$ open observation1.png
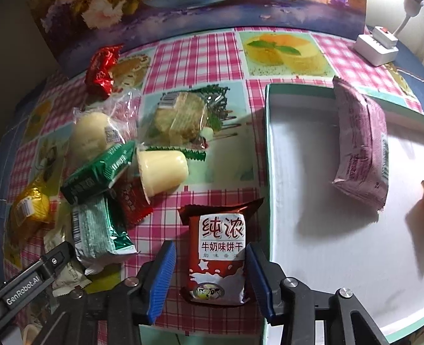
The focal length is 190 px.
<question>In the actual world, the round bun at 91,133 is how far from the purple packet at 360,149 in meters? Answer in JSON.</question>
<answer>{"estimate_m": 0.243}</answer>
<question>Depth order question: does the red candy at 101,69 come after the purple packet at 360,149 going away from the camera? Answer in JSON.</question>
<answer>{"estimate": true}</answer>
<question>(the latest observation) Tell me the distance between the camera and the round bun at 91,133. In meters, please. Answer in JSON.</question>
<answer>{"estimate_m": 0.169}</answer>
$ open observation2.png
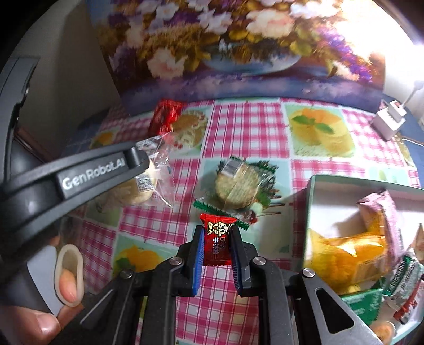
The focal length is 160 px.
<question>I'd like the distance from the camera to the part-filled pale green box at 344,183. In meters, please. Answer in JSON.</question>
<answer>{"estimate_m": 0.144}</answer>
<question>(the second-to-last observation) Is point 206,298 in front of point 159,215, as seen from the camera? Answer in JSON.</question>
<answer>{"estimate": true}</answer>
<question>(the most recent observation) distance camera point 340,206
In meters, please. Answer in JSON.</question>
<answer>{"estimate_m": 0.153}</answer>
